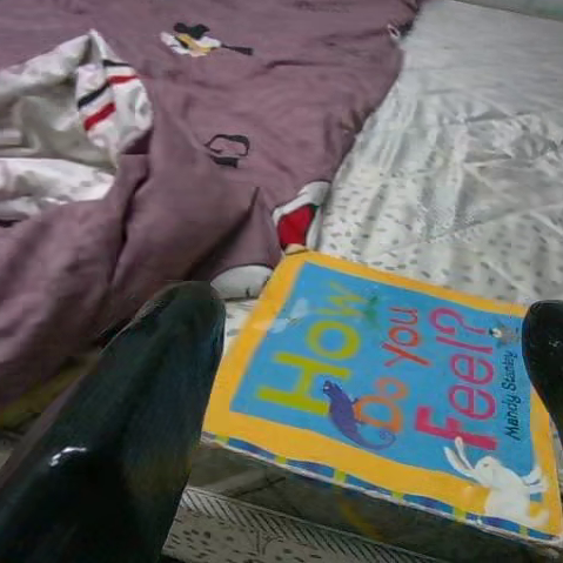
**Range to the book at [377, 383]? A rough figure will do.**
27 centimeters

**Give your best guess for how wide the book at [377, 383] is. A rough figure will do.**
19 centimeters

